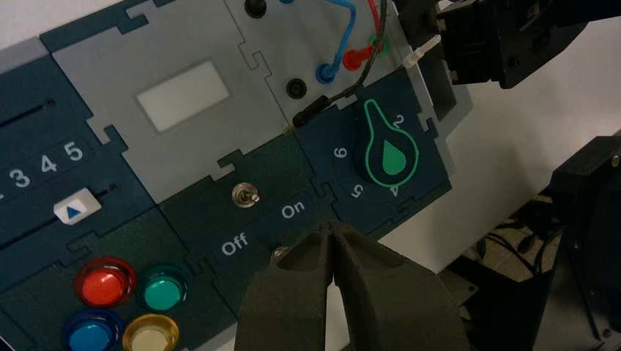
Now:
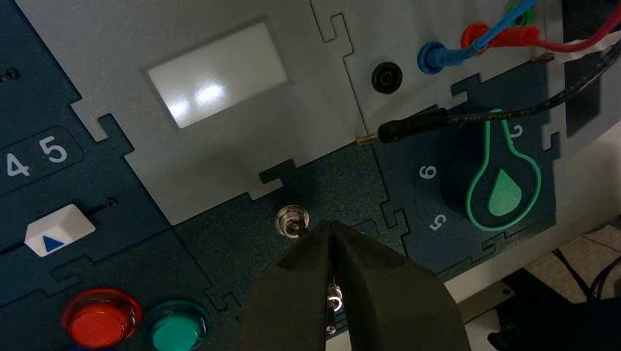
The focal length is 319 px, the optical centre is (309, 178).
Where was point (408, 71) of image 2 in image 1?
[310, 83]
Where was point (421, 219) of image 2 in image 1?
[343, 189]
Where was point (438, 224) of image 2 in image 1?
[357, 192]
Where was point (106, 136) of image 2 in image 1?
[109, 140]
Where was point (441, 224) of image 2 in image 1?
[360, 192]
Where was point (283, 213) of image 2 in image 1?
[237, 189]
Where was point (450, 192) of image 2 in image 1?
[358, 164]
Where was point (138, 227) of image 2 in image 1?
[131, 206]
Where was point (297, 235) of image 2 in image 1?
[250, 205]
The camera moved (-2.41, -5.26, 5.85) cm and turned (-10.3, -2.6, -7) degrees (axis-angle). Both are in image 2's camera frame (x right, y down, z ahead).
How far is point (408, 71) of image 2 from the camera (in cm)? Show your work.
Match in image 1: (310, 83)
Lens distortion: small
Without the rotation = (310, 83) rotated by (10.3, 2.6, 7) degrees = (341, 18)
Parallax in x = 341 - 408 = -67 px
Pixels from centre = 341 - 309 = 32 px
Depth = (focal length × move right - pixels from centre × move ahead) / parallax = (319 × (-2.41) - 32 × 5.85) / (-67) = (-768.79 - 187.2) / (-67) = -955.99 / (-67) = 14.3 cm
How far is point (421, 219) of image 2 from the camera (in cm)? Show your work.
Match in image 1: (343, 189)
Lens distortion: small
Without the rotation = (343, 189) rotated by (10.3, 2.6, 7) degrees = (360, 136)
Parallax in y = 136 - 219 = -83 px
Pixels from centre = 136 - 178 = -42 px
Depth = (focal length × move down - pixels from centre × move ahead) / parallax = (319 × (-5.26) - (-42) × 5.85) / (-83) = (-1677.94 - (-245.7)) / (-83) = -1432.24 / (-83) = 17.3 cm
